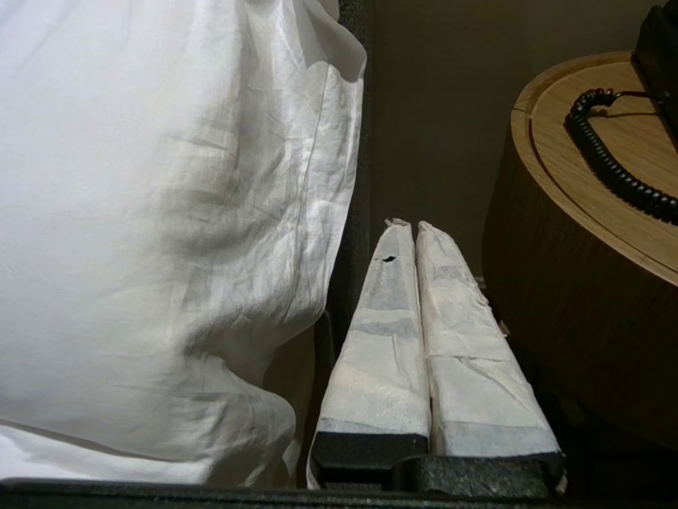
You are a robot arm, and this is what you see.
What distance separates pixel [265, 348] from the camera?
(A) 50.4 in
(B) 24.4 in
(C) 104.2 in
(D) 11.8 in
D
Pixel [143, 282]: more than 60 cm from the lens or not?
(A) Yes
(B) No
B
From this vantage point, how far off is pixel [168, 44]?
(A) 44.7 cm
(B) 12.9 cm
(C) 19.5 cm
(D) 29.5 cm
D
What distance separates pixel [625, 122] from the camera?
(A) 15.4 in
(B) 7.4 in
A
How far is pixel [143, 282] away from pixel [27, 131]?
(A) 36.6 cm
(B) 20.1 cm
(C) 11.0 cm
C
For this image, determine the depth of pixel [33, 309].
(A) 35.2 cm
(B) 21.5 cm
B
